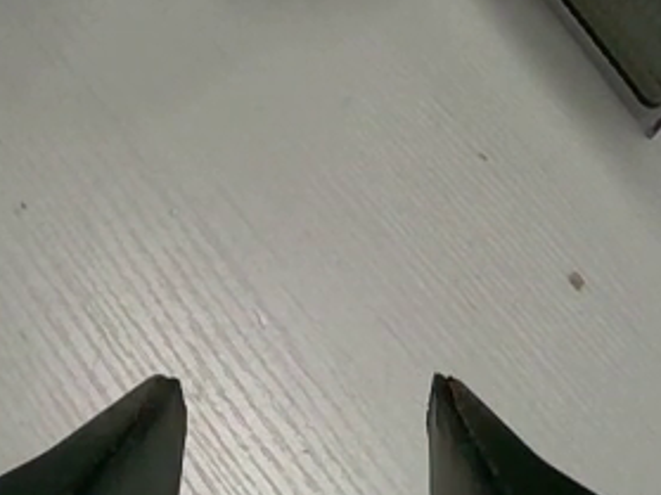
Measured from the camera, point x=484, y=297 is 31.5 centimeters away.
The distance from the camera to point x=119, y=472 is 10.6 centimeters.
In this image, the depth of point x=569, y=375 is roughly 31.0 centimeters.
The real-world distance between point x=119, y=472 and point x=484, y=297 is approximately 22.3 centimeters.
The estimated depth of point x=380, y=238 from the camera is 31.6 centimeters.
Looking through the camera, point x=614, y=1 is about 34.2 centimeters away.
